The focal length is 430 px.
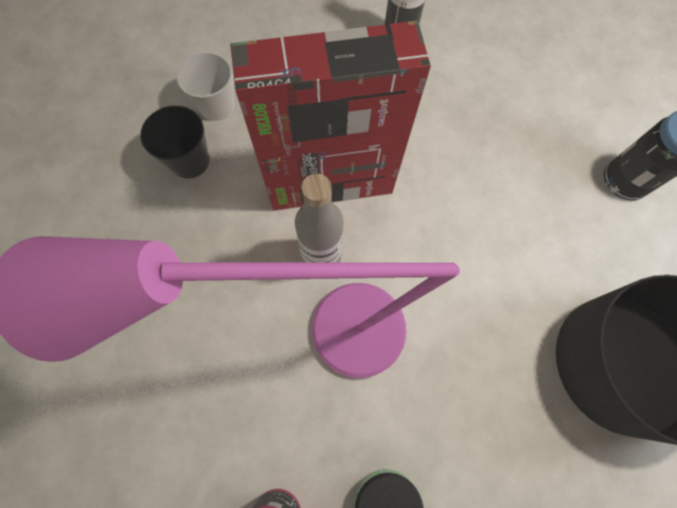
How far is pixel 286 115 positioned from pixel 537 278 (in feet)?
1.462

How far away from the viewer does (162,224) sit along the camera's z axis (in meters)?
0.672

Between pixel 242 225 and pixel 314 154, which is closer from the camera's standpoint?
pixel 314 154

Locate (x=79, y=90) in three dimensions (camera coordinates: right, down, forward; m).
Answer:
(-0.446, -0.282, 0.747)

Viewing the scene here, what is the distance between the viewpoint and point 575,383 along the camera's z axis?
57.4cm

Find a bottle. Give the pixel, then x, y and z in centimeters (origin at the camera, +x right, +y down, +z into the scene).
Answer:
(319, 223), at (-2.1, -3.5, 48.9)

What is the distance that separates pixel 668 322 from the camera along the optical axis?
0.630m

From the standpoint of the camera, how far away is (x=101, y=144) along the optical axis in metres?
0.715

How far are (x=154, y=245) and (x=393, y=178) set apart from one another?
1.425ft

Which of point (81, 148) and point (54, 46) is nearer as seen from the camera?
point (81, 148)

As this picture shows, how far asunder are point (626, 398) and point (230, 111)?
2.423 ft

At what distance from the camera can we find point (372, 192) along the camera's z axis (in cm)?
67.7

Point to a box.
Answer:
[332, 107]

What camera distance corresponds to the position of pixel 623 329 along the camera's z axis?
2.061ft

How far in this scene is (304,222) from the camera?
19.64 inches

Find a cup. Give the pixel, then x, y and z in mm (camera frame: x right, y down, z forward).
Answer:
(177, 140), at (-259, -183, 697)

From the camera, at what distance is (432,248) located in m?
0.667

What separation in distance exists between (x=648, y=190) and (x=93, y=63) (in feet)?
3.080

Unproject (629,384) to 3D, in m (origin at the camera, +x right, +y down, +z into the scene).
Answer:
(0.406, 0.182, 0.604)

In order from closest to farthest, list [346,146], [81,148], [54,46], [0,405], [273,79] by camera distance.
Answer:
1. [273,79]
2. [346,146]
3. [0,405]
4. [81,148]
5. [54,46]
